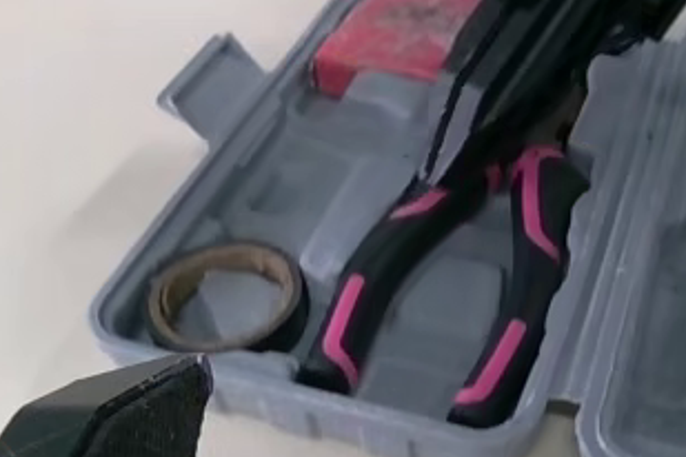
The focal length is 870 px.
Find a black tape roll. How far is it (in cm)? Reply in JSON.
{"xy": [178, 278], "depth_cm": 24.2}
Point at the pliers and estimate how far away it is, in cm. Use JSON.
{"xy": [533, 167], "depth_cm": 25.8}
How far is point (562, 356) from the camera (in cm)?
21.7
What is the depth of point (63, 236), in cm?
26.8
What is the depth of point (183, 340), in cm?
22.6
